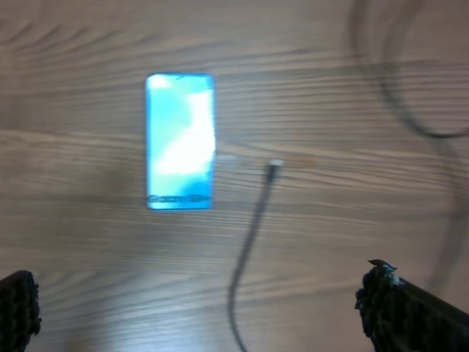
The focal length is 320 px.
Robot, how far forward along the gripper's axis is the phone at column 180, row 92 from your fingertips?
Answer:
Around 30.4 cm to go.
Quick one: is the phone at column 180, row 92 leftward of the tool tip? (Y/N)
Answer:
Y
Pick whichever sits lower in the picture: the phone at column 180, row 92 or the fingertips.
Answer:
In the picture, the fingertips appear lower than the phone at column 180, row 92.
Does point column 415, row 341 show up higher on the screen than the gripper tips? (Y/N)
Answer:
N.
